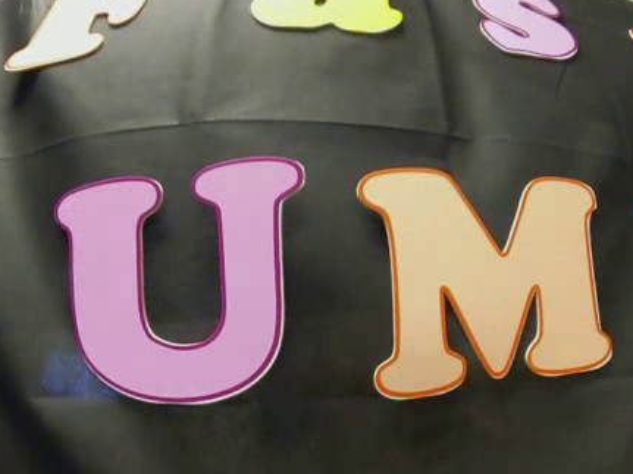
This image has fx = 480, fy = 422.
the surface at (105, 300) distance from viewpoint - 52.4 centimetres
lens-to-surface at (270, 370) distance - 51.2 centimetres
the surface at (96, 325) camera depth - 51.4 centimetres
the surface at (447, 281) z-depth - 53.7 centimetres
the surface at (630, 435) distance to camera - 45.8 centimetres
distance from camera to the surface at (240, 172) - 57.5 centimetres
depth to the surface at (450, 237) - 55.4 centimetres
